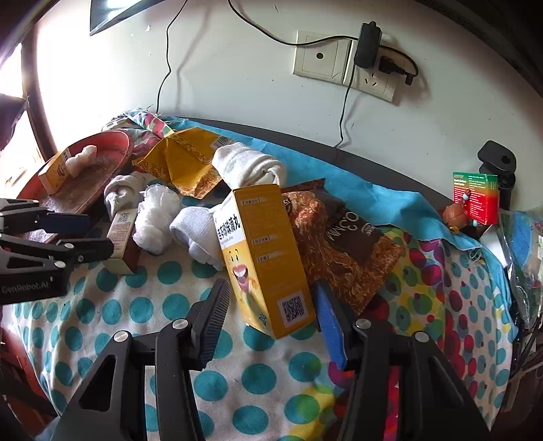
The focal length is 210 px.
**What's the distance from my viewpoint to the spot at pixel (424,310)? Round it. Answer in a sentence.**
I'd say 15 centimetres.

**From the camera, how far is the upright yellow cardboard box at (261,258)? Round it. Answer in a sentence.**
I'd estimate 10 centimetres.

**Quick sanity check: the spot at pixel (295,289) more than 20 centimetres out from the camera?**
No

